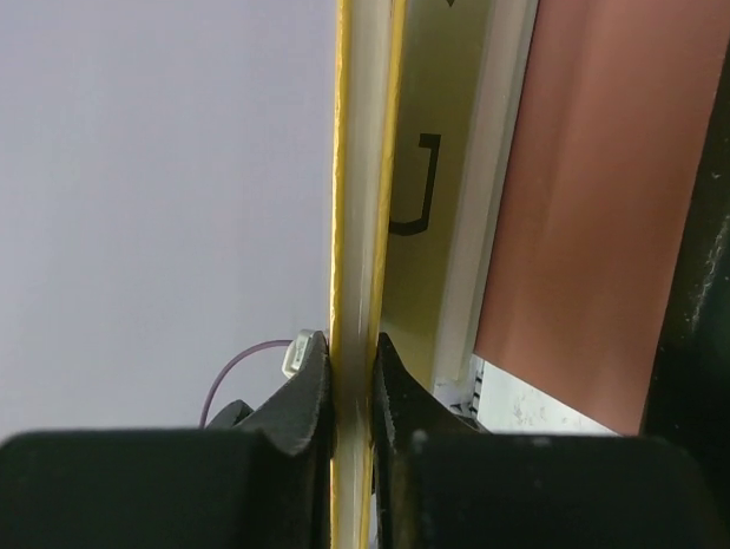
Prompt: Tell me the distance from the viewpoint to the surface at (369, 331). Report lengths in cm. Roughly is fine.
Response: 11 cm

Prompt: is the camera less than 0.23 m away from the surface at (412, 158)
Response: yes

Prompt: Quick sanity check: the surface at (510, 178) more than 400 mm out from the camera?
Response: no

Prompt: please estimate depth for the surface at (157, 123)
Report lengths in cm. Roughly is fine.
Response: 59 cm

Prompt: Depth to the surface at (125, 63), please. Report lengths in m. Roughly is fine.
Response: 0.56 m

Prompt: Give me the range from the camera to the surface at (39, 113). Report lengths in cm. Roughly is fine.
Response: 54 cm

